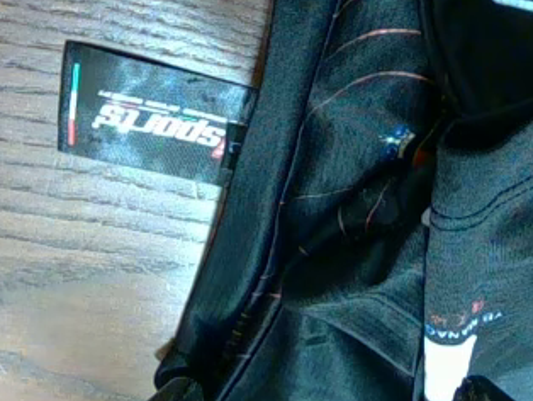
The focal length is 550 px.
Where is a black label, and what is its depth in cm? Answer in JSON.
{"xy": [150, 114], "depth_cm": 14.3}
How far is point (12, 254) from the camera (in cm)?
16.2
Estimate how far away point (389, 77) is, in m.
0.140
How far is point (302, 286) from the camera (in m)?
0.156
